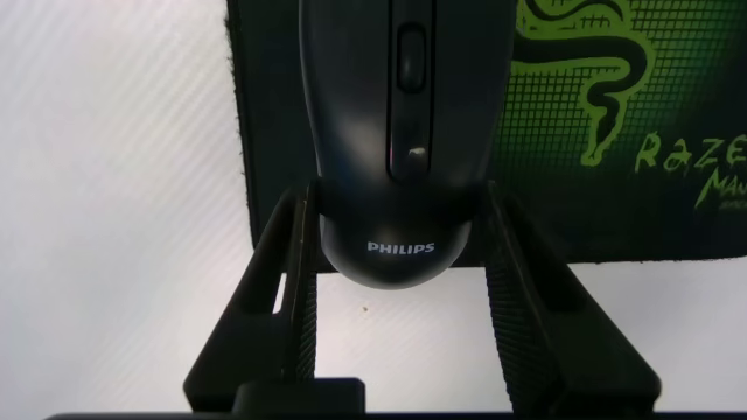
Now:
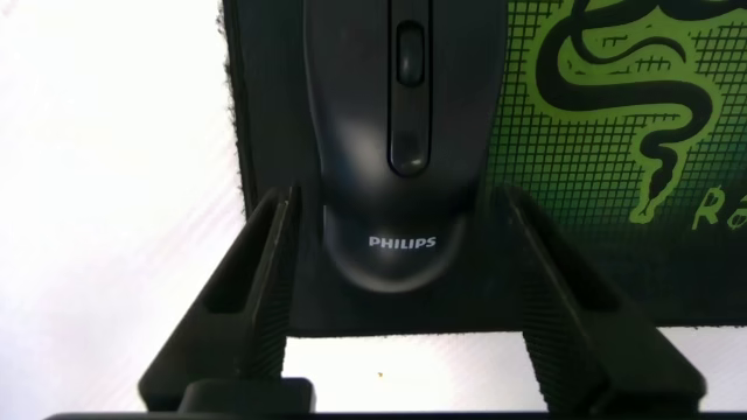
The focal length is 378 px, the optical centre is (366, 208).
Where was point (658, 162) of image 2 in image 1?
[603, 110]
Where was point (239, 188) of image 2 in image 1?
[238, 133]
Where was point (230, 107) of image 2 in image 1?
[229, 57]
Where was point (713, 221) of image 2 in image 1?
[652, 164]
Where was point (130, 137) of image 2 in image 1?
[138, 85]
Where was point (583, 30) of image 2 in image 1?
out of view
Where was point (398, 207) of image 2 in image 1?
moved
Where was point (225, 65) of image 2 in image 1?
[224, 20]
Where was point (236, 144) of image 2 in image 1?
[234, 91]
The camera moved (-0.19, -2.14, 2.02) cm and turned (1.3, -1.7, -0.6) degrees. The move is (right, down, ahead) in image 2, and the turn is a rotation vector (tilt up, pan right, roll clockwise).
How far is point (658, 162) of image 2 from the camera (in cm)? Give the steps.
Same point in image 1: (603, 110)
Lens distortion: small
Corrected for the turn = (603, 110) rotated by (-1.3, 1.7, 0.6) degrees = (619, 120)
Parallax in y = 120 - 162 = -42 px
Pixels from centre = 120 - 208 = -88 px
Depth = (focal length * move down - pixels from centre * move ahead) / parallax = (378 * (-2.14) - (-88) * 2.02) / (-42) = (-808.92 - (-177.76)) / (-42) = -631.16 / (-42) = 15.0 cm
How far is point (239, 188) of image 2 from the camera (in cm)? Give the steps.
Same point in image 1: (238, 133)
Lens distortion: small
Corrected for the turn = (238, 133) rotated by (-1.3, 1.7, 0.6) degrees = (252, 141)
Parallax in y = 141 - 188 = -47 px
Pixels from centre = 141 - 208 = -67 px
Depth = (focal length * move down - pixels from centre * move ahead) / parallax = (378 * (-2.14) - (-67) * 2.02) / (-47) = (-808.92 - (-135.34)) / (-47) = -673.58 / (-47) = 14.3 cm
